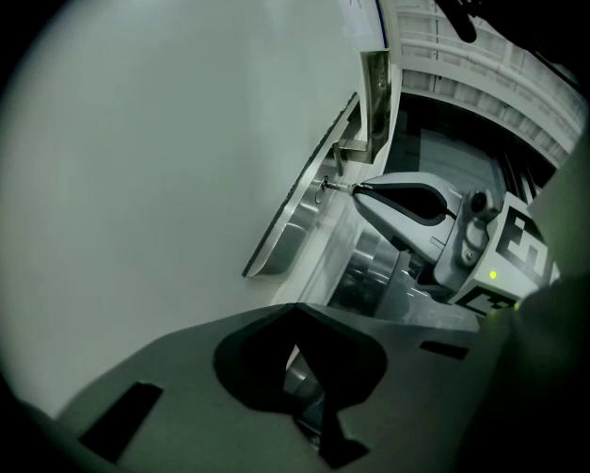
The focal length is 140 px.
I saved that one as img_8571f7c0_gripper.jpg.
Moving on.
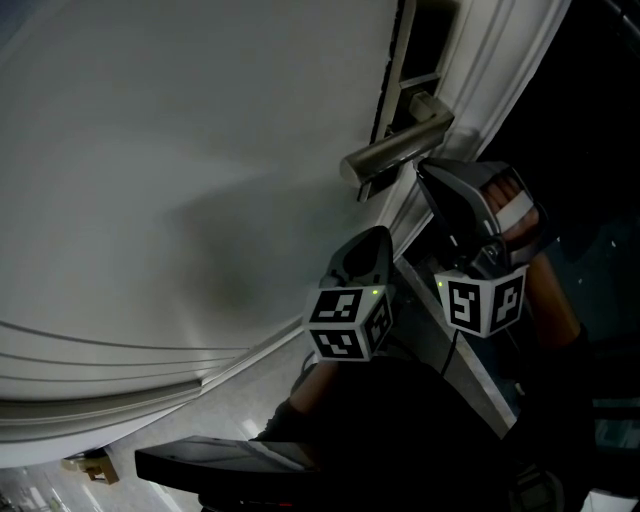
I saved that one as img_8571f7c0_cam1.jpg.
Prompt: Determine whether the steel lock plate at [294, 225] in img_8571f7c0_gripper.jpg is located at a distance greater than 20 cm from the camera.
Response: Nope

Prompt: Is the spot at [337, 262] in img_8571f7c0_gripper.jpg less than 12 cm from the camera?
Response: Nope

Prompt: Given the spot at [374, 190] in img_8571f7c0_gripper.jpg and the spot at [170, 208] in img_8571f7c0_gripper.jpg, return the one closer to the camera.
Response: The spot at [170, 208] in img_8571f7c0_gripper.jpg, by the look of it.

